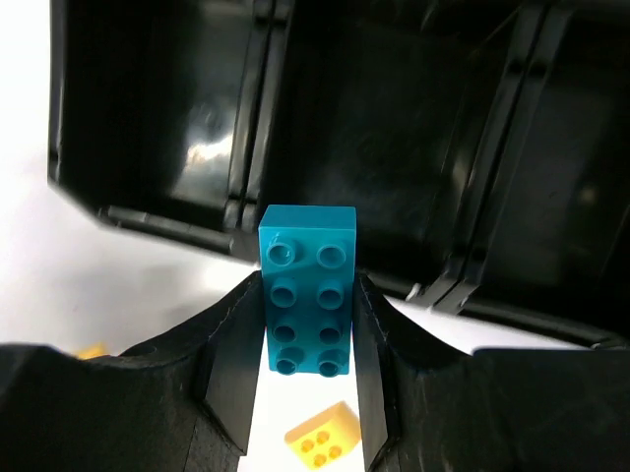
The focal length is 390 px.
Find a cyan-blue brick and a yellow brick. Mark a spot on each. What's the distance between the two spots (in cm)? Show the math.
Cyan-blue brick: at (307, 241), depth ~ 12.8 cm
Yellow brick: at (325, 438), depth ~ 30.9 cm
Difference in the image plane ~ 16.2 cm
Depth difference = 30.9 - 12.8 = 18.1 cm
Straight-line distance = sqrt(difference in the image plane**2 + depth difference**2) = sqrt(16.2**2 + 18.1**2) = 24.3 cm
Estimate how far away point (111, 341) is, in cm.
34.0
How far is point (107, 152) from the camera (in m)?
0.25
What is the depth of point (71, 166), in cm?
22.7
